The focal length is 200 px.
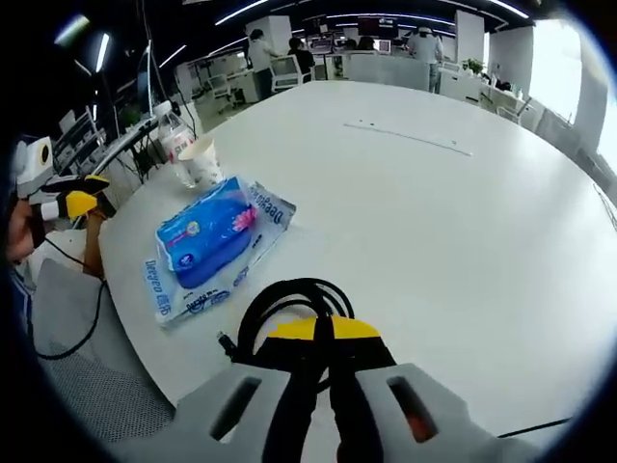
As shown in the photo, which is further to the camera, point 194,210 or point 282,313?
point 194,210

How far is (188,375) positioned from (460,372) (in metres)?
0.258

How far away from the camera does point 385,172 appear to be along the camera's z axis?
11.65 inches

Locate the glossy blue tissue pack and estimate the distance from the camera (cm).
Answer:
(204,237), 21.8 cm

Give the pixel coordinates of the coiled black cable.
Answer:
(289, 307)

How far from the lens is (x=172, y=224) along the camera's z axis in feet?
0.668

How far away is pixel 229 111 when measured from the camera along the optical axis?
3583mm

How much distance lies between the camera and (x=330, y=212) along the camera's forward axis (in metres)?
0.251

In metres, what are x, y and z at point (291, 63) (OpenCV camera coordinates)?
(-0.375, -2.217, 2.111)

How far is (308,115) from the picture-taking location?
0.501 metres

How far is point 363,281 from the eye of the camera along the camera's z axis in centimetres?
18.8

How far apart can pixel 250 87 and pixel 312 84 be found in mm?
3581

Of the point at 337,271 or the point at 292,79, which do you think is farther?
the point at 292,79

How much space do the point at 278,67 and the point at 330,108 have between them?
266.3cm

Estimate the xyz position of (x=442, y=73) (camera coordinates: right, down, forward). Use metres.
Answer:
(1.706, -2.105, 1.834)

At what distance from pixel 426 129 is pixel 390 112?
133mm

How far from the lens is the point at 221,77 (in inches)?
128.68

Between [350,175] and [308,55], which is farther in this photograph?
[308,55]

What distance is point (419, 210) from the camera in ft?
0.780
